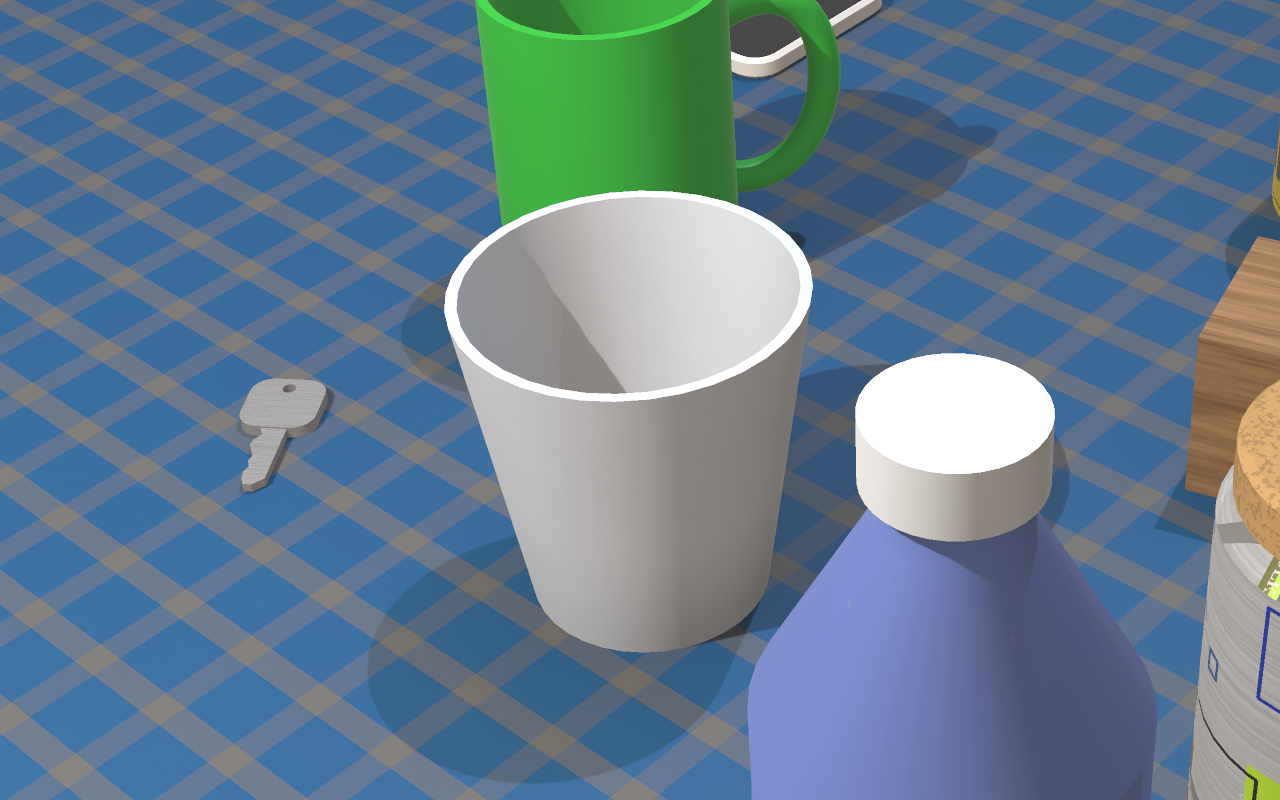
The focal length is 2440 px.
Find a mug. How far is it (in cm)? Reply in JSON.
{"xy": [635, 97], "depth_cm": 68.5}
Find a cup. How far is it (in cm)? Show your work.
Position in the image: (638, 471)
Opposite edges: (576, 637), (644, 191)
Apparent span = sqrt((644 - 576)**2 + (637 - 191)**2) = 451 px
True span ~ 11.6 cm
Depth = focal length * true span / apparent span = 2440 * 11.6 / 451 = 62.8 cm
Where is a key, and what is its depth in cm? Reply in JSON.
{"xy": [278, 422], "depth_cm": 70.6}
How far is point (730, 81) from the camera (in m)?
0.716
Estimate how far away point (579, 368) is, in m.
0.646
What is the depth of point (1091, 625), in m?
0.387
